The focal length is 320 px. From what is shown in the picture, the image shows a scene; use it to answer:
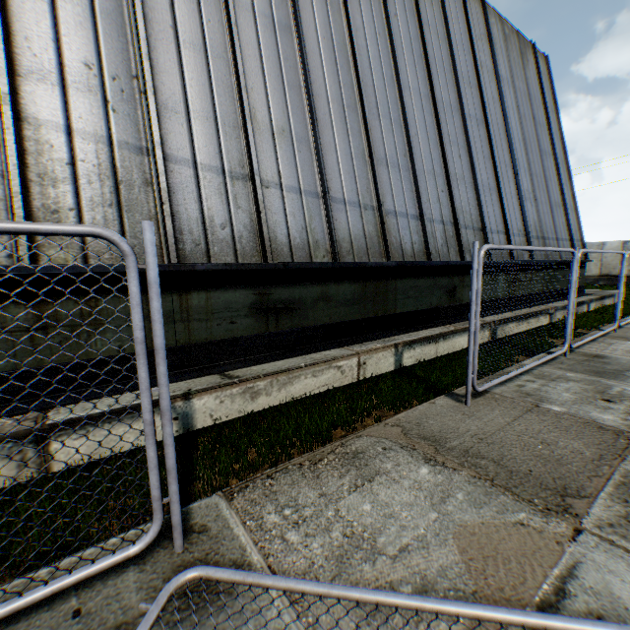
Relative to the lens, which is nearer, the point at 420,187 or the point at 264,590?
the point at 264,590

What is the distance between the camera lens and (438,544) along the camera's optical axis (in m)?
2.19

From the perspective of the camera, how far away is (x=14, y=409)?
130 inches

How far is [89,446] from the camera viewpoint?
325 centimetres

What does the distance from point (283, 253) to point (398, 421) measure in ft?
10.4

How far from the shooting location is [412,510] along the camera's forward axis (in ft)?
8.21

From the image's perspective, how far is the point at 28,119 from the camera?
362cm

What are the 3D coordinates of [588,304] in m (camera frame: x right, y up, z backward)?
(10.81, 0.41, -12.46)

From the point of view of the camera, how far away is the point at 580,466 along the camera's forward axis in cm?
300

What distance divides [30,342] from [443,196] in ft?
29.0

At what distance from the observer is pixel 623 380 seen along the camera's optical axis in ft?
16.8

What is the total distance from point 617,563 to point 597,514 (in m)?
0.46

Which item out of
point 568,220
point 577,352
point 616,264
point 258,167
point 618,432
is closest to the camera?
point 618,432

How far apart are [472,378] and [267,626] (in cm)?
368

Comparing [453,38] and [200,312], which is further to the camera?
[453,38]

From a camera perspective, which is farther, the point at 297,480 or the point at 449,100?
the point at 449,100

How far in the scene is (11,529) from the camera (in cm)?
239

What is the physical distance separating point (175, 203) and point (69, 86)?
1737mm

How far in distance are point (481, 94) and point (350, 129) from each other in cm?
670

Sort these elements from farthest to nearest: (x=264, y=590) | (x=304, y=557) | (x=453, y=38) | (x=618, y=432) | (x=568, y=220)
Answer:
1. (x=568, y=220)
2. (x=453, y=38)
3. (x=618, y=432)
4. (x=304, y=557)
5. (x=264, y=590)

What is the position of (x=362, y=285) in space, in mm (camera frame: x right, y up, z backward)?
(966, 587, -6371)

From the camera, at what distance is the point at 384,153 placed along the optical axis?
282 inches

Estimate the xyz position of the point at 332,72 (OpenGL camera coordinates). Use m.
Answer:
(0.36, 5.03, -6.54)
